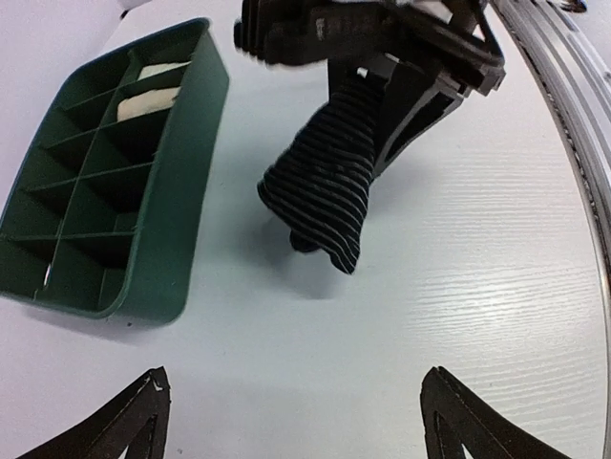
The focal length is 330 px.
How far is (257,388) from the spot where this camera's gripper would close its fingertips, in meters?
0.141

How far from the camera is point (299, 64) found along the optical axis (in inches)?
3.88

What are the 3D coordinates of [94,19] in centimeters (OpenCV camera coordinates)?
(-45.2, -45.8, 53.4)

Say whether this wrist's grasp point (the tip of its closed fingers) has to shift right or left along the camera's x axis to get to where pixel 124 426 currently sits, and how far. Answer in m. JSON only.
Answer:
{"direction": "left", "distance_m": 0.043}

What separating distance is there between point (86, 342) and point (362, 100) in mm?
324

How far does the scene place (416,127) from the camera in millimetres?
187

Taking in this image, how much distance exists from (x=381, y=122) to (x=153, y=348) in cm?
24.6

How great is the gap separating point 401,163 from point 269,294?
15.0 cm

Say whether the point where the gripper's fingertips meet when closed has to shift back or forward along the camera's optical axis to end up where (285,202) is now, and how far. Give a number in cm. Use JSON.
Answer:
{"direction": "forward", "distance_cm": 8.4}

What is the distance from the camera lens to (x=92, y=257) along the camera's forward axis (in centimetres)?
26.7

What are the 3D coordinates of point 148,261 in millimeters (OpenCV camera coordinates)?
(-98, 25, 201)

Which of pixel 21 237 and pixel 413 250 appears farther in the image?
pixel 21 237

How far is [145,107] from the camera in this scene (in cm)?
29.5

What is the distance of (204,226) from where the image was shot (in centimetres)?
28.1

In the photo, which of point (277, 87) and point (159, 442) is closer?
point (159, 442)

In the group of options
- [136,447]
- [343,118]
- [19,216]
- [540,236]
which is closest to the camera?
[136,447]

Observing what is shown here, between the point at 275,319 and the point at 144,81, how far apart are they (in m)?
0.277

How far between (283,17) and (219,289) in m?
0.209

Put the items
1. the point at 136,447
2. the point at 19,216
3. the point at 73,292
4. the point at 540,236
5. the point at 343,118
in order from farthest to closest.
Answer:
the point at 19,216, the point at 73,292, the point at 540,236, the point at 343,118, the point at 136,447

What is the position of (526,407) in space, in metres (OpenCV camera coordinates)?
(0.159, 0.127, 0.160)

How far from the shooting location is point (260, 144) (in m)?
0.303

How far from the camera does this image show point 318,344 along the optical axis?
0.715 feet

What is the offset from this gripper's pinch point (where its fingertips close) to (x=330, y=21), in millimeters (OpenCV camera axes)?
(12, -120, 1)

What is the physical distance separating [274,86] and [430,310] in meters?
0.270

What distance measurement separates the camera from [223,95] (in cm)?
32.7

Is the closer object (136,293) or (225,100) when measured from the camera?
(136,293)

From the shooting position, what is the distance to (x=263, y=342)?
0.747ft
